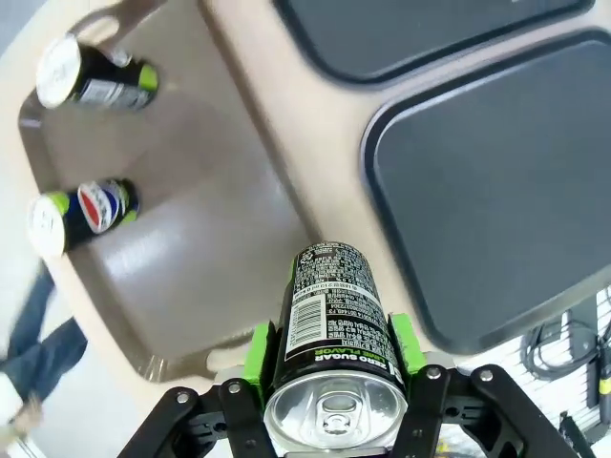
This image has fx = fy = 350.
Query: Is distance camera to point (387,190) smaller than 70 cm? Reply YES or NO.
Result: YES
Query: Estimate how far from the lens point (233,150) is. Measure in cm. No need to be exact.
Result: 30 cm
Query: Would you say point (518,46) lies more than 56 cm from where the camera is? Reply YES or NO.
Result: NO
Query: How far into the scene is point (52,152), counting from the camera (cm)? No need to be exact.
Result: 30 cm
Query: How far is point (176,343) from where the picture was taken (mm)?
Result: 348 mm
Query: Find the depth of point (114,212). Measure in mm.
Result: 294 mm
